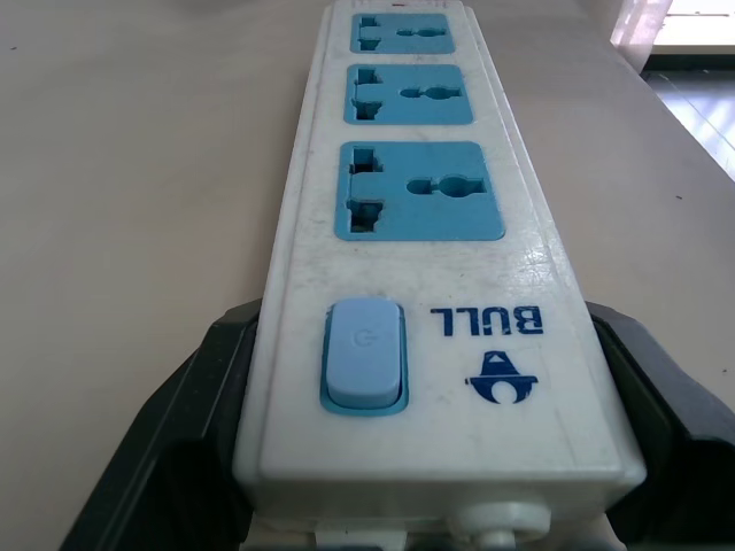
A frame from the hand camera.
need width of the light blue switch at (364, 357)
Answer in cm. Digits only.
1
